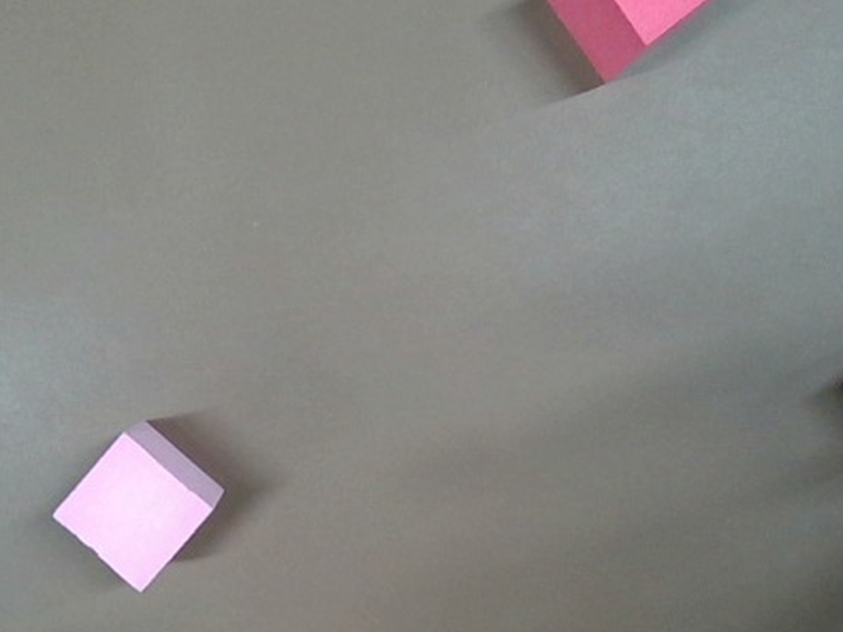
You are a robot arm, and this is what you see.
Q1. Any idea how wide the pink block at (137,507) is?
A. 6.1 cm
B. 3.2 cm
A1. A

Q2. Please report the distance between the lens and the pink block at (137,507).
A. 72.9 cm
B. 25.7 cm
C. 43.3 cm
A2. C

